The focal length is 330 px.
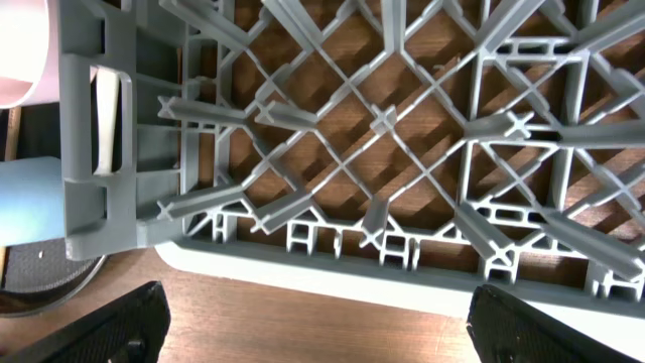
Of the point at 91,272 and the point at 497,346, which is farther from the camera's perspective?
the point at 91,272

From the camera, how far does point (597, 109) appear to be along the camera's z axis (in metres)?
0.197

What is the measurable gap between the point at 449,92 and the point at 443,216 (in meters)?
0.084

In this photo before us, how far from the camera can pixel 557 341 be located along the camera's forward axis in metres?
0.063

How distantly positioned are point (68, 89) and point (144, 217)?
92mm

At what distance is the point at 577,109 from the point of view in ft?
0.625

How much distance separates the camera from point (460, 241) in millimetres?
215

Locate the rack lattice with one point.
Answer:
[383,121]

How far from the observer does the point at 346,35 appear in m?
0.230

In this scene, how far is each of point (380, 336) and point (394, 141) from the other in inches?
5.85

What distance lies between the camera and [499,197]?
8.36 inches

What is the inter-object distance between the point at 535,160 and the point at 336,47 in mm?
151

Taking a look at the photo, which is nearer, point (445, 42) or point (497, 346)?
point (497, 346)

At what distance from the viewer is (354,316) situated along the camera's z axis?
10.00 inches

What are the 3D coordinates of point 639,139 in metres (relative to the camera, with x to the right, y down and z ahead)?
(0.129, -0.016, 0.131)

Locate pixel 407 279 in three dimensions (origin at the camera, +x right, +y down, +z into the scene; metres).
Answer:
(0.058, 0.066, 0.216)

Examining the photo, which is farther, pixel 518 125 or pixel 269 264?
pixel 269 264

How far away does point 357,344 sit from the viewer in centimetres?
25.6
